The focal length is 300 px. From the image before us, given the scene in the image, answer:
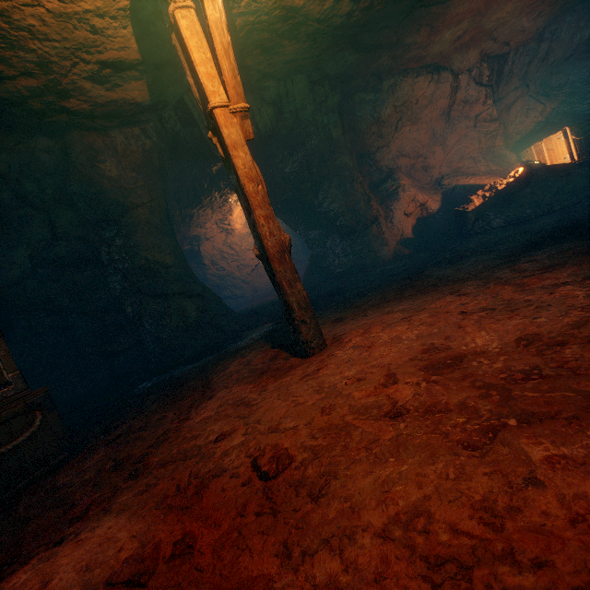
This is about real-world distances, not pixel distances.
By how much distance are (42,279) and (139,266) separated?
1960 mm

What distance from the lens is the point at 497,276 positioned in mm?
3693

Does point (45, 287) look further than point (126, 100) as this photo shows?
Yes

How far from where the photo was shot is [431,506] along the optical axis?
107 centimetres

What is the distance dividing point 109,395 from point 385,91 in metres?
10.7

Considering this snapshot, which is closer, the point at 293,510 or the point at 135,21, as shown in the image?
the point at 293,510

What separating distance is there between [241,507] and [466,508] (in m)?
1.04

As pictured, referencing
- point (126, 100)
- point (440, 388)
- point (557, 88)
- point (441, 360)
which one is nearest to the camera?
point (440, 388)

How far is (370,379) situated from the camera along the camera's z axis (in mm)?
2209

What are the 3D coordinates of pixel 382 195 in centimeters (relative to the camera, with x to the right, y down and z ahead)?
(302, -343, 1022)

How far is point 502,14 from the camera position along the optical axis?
24.9 feet

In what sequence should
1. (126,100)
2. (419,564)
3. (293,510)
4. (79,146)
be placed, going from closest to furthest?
1. (419,564)
2. (293,510)
3. (126,100)
4. (79,146)

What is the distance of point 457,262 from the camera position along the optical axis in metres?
5.26

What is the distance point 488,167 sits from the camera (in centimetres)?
1120

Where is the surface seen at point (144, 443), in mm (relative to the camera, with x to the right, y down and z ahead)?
(-1420, 1403, 2779)

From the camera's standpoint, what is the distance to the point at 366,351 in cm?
272

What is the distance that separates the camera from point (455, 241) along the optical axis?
8531mm

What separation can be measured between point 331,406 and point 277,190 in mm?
9368

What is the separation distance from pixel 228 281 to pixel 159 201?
966 cm

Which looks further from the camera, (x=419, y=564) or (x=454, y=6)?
(x=454, y=6)

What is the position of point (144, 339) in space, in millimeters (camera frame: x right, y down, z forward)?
(-3569, 1059, 6984)

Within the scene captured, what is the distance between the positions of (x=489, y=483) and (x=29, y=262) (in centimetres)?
791

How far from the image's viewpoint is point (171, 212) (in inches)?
403
